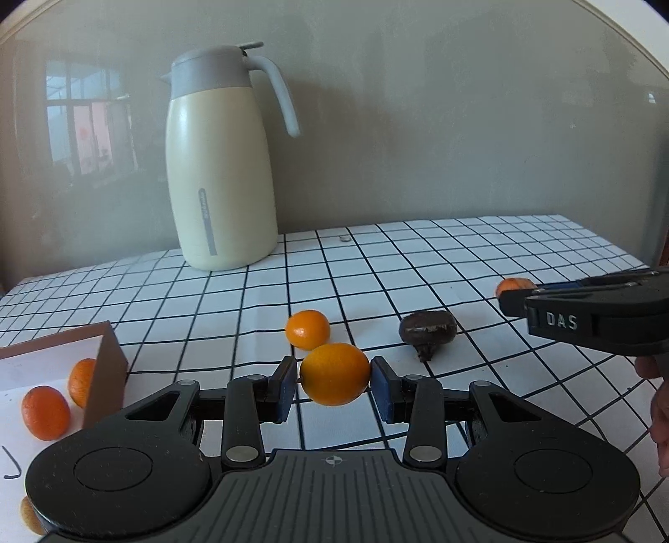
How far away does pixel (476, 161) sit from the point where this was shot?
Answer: About 0.472 metres.
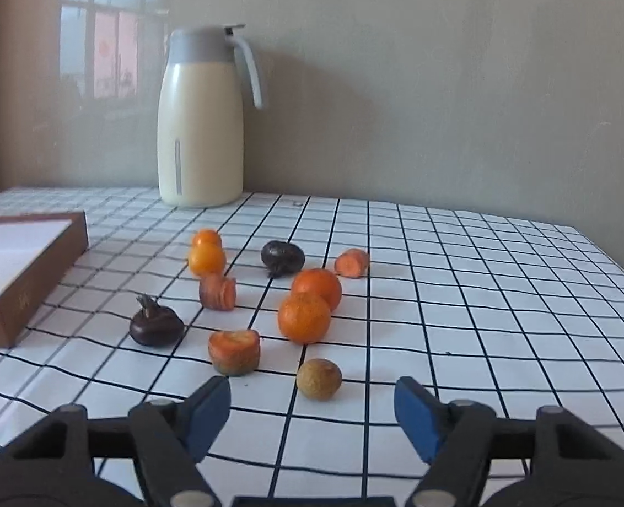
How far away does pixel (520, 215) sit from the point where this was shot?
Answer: About 0.654 metres.
